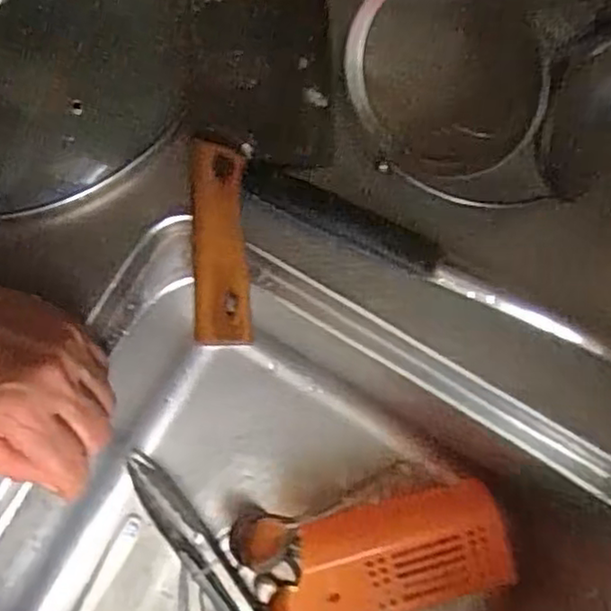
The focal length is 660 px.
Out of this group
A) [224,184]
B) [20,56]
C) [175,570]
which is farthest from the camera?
[175,570]

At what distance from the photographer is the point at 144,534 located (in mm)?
614

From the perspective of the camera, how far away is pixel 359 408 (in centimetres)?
62.3

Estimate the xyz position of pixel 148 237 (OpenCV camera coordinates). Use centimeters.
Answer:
(-9.9, -4.4, 40.6)

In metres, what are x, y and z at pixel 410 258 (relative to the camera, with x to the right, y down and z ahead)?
(0.060, -0.030, 0.397)

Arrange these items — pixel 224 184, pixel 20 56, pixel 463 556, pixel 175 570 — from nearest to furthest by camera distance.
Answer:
pixel 224 184
pixel 20 56
pixel 463 556
pixel 175 570

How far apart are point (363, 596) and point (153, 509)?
0.591ft

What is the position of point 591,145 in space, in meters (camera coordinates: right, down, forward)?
(0.226, -0.131, 0.539)

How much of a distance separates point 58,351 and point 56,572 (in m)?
0.32

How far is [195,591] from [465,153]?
0.43m

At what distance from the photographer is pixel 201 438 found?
62.0 centimetres

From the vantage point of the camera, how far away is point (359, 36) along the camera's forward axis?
0.33 meters

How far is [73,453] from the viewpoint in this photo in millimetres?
354

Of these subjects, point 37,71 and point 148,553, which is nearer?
point 37,71

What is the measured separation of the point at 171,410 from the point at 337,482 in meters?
0.16

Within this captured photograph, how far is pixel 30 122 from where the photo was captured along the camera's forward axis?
1.692 ft

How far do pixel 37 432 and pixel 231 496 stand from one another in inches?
12.12

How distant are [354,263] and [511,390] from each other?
4.45 inches

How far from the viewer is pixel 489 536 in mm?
555

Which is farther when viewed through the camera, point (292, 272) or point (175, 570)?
point (175, 570)

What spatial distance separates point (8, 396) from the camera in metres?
0.33

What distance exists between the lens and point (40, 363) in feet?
1.12
